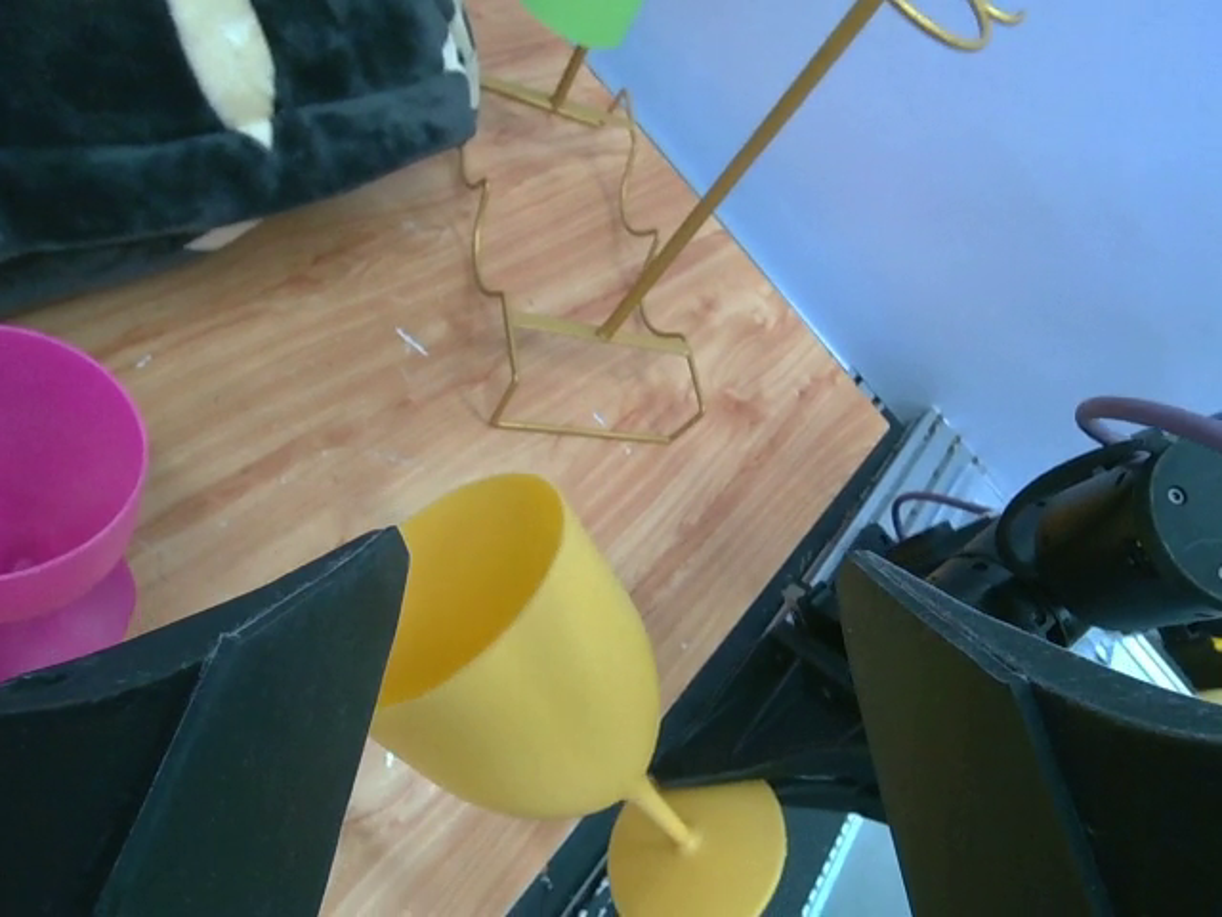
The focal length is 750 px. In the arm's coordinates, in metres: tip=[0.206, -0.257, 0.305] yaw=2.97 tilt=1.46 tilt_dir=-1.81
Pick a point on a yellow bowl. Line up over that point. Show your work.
Yellow bowl: at (526, 669)
Going straight down, the gripper lands at: (531, 625)
Gap right in the image ≈ 0.003 m
Gap up in the image ≈ -0.009 m
Image right, in the arm's axes = (cos(yaw), sin(yaw)) = (cos(2.97), sin(2.97)) = (-0.985, 0.171)
Image up, in the arm's axes = (-sin(yaw), cos(yaw)) = (-0.171, -0.985)
Move = gap right * image right + gap up * image up = 0.003 * (-0.985, 0.171) + (-0.009) * (-0.171, -0.985) = (-0.001, 0.009) m
Goal = tip + move = (0.206, -0.257) + (-0.001, 0.009) = (0.205, -0.248) m
Length of the move = sqrt((-0.001)^2 + 0.009^2) = 0.009 m
Lined up before moving (within 0.02 m)? 0.009 < 0.02, so yes
